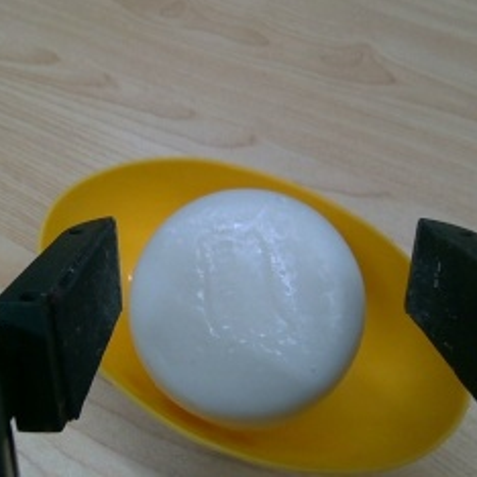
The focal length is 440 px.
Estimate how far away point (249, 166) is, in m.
0.204
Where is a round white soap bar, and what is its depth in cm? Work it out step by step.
Location: (247, 306)
Endpoints: (131, 306), (363, 306)
Span in the image = 363 - 131 = 232 px
Physical span ≈ 6.1 cm
Distance from the camera = focal length × physical span / span in the image = 440 × 6.1 / 232 = 11.6 cm
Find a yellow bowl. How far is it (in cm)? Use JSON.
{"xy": [392, 410], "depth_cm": 12.0}
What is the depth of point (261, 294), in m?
0.115
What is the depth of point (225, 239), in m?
0.122
